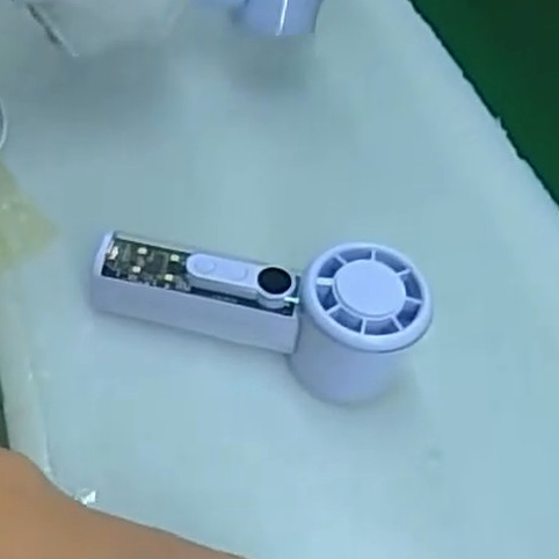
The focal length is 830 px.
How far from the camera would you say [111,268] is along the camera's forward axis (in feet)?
1.264

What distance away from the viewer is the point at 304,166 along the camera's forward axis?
1.815 feet

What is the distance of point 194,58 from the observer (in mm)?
478

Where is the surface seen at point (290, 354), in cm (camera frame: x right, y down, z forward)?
(0.4, 3.6, 40.1)

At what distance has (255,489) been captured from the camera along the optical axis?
0.375 meters

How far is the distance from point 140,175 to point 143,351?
0.583 ft

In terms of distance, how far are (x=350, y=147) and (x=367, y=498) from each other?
25.0 cm

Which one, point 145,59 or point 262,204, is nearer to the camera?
point 145,59

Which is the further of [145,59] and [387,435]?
[145,59]

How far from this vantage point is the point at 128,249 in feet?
1.263

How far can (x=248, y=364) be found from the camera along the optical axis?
40.0 centimetres

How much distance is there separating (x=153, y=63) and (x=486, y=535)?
30.3 centimetres

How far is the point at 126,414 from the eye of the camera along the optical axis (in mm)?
384

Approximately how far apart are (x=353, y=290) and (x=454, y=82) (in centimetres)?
23.8

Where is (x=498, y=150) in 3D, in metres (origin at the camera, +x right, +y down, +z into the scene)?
(0.133, -0.080, 0.534)

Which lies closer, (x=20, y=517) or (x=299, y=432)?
(x=20, y=517)

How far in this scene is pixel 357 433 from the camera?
1.297 feet

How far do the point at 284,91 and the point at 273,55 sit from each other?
0.029 meters

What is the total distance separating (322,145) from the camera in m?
0.545

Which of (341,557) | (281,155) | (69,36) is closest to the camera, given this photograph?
(341,557)

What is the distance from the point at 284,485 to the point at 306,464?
0.047ft

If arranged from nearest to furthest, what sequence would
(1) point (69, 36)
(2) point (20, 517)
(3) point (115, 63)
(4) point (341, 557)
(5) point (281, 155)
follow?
(2) point (20, 517) → (4) point (341, 557) → (1) point (69, 36) → (3) point (115, 63) → (5) point (281, 155)

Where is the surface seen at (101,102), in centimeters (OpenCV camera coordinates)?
(-10.7, -10.6, 48.5)
